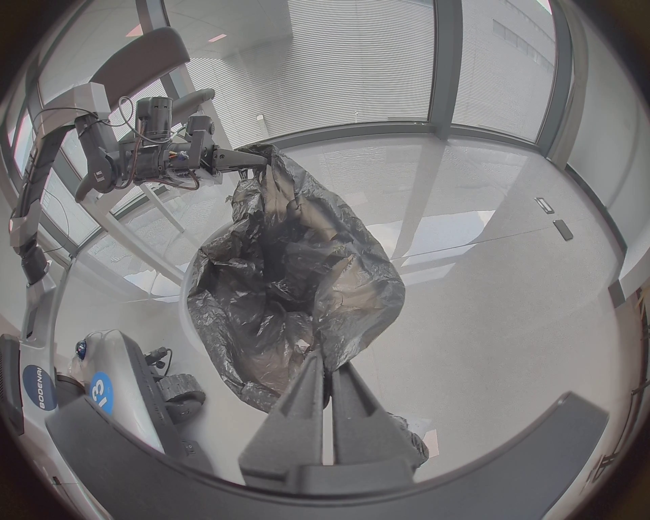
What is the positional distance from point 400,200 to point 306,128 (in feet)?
2.604

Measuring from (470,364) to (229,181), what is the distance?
1215 mm

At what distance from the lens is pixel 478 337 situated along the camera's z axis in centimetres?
31.0

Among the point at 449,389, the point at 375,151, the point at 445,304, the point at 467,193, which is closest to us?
the point at 449,389

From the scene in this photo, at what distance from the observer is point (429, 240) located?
0.476m

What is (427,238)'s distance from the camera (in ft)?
1.581

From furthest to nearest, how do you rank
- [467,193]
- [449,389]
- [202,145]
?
1. [467,193]
2. [449,389]
3. [202,145]

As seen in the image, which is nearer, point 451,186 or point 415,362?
point 415,362

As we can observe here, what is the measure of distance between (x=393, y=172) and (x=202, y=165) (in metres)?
0.729

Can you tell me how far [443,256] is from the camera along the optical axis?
1.445ft

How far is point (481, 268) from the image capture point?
399 mm

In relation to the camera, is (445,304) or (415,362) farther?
(445,304)

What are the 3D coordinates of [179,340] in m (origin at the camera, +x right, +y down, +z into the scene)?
(-0.439, 0.242, 0.408)

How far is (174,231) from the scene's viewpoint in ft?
2.285

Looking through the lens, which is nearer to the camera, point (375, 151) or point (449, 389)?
point (449, 389)

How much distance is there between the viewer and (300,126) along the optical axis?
0.912 meters

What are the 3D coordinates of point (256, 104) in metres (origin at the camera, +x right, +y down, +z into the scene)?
(-0.392, -0.897, 0.761)

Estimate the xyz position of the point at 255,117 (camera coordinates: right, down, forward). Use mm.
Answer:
(-414, -848, 822)

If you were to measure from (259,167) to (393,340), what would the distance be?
0.418 m

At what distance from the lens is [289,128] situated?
91.1 cm

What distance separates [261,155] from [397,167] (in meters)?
0.686

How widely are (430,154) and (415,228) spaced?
0.590 m

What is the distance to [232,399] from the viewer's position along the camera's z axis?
316 millimetres
